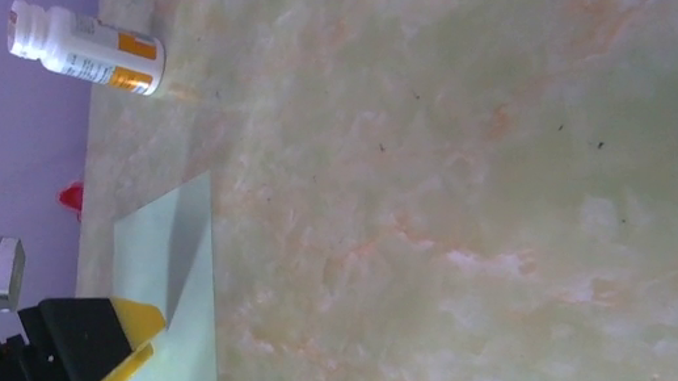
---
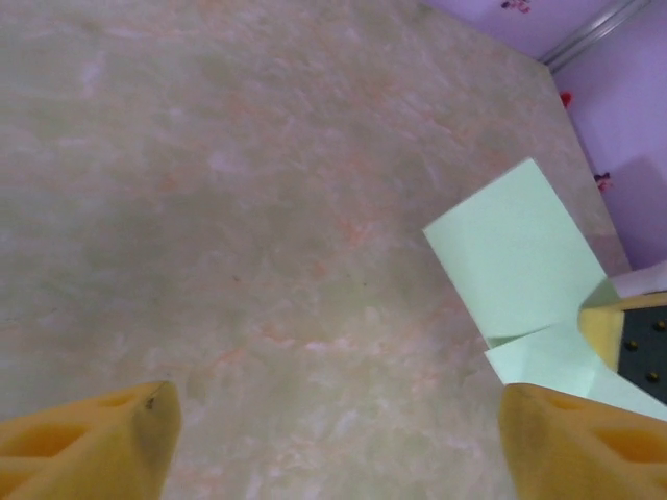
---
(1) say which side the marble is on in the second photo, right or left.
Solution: Left.
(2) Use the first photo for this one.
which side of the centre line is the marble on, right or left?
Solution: Right.
